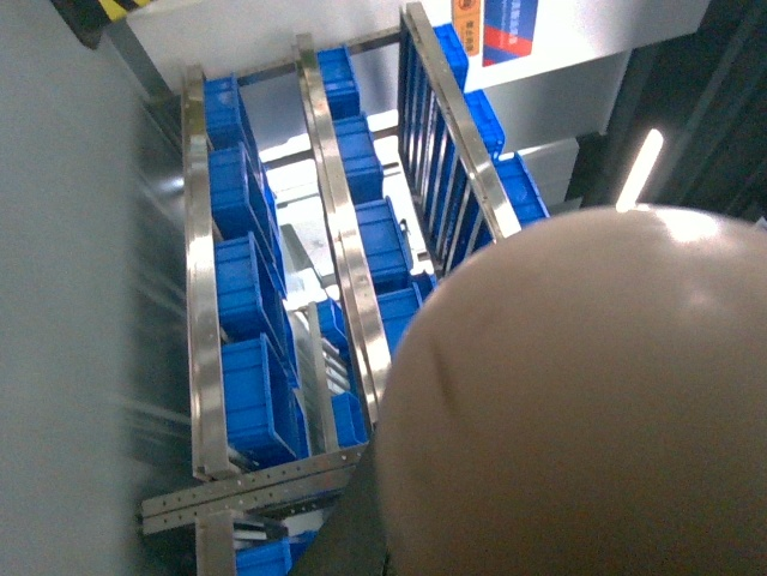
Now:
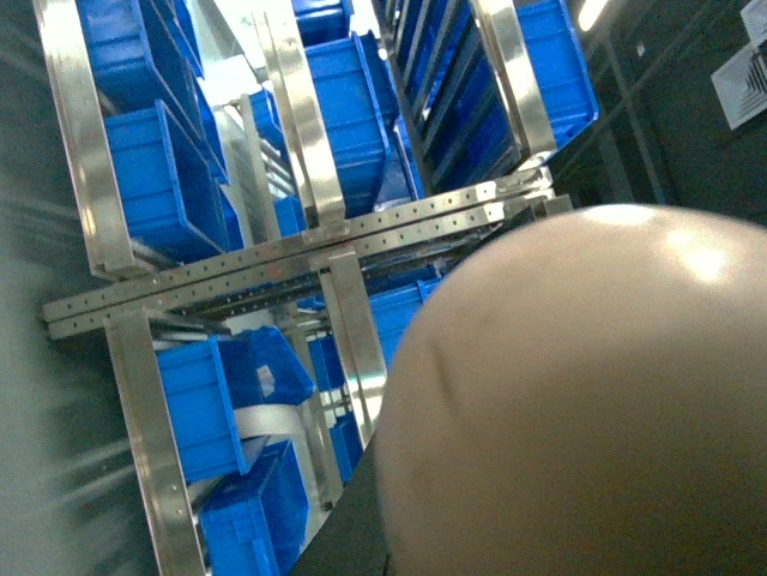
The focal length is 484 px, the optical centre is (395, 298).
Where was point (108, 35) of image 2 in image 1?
[233, 286]
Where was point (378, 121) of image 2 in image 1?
hidden
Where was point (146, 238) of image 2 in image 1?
[239, 444]
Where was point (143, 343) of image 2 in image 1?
[225, 542]
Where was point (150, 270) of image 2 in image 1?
[237, 472]
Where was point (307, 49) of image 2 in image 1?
[378, 298]
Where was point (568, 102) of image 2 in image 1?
hidden
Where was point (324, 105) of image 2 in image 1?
[390, 340]
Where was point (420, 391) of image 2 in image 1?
on the gripper
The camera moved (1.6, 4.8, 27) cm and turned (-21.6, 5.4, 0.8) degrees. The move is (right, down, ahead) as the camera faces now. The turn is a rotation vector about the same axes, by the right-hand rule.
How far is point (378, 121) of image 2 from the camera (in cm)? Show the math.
Match in image 1: hidden, so can't triangulate
Depth ≈ 120.6 cm
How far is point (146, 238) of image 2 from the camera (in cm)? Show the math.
Match in image 1: (239, 444)
Lens distortion: small
Without the rotation = (239, 444) rotated by (21.6, -5.4, -0.8) degrees = (195, 261)
Parallax in x = 195 − 146 = 49 px
Pixels from centre = 195 − 395 = -200 px
Depth = (focal length × move right − pixels from centre × move ahead) / parallax = (484 × 1.6 − (-200) × 27) / 49 = (774.4 − (-5400)) / 49 = 6174.4 / 49 = 126.0 cm
